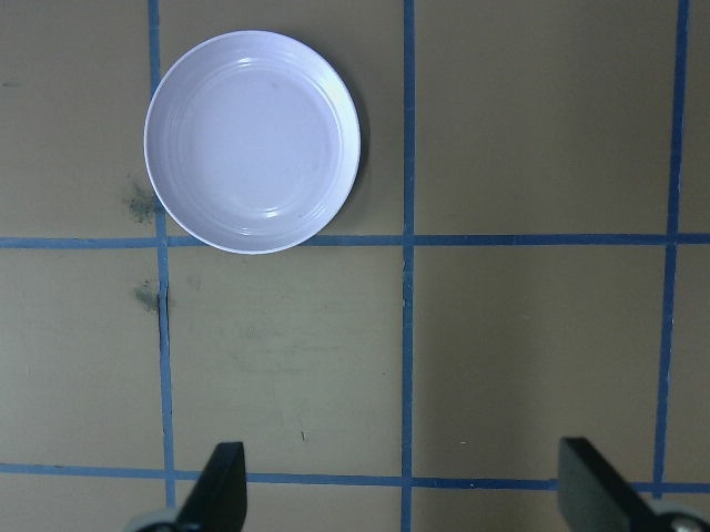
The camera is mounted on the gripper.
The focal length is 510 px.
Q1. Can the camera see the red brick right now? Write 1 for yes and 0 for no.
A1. 0

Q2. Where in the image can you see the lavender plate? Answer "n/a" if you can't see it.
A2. column 253, row 140

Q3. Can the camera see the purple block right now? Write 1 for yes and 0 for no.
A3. 0

